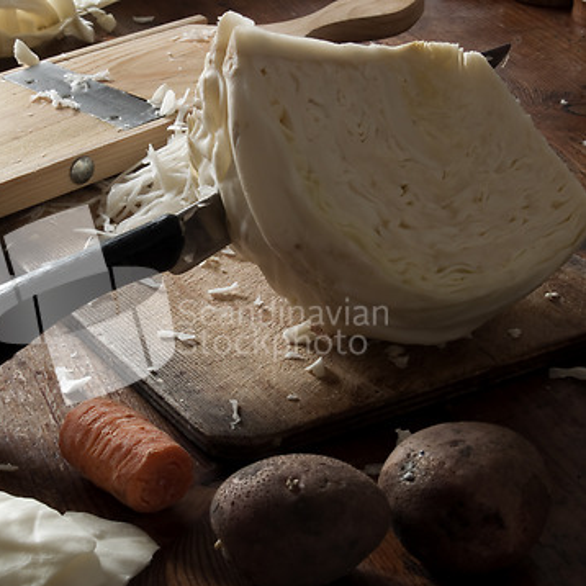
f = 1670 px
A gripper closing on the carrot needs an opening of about 33 mm.
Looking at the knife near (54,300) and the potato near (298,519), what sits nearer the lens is the potato.
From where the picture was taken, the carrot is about 681 mm away.
